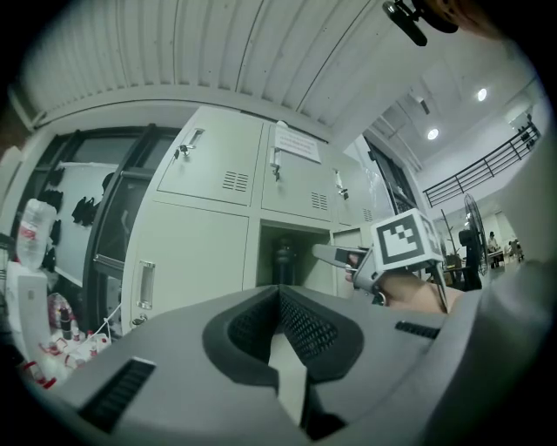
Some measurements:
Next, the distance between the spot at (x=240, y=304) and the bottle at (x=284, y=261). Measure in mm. Approximately 371 millimeters.
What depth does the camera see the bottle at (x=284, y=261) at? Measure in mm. Approximately 433 millimeters.
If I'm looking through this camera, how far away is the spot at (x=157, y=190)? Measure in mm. Approximately 277 millimeters.
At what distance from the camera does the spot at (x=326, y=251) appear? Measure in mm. Approximately 220 millimeters.
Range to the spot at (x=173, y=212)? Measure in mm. Approximately 281 millimeters.
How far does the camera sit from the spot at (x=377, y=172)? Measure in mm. Approximately 1945 millimeters.
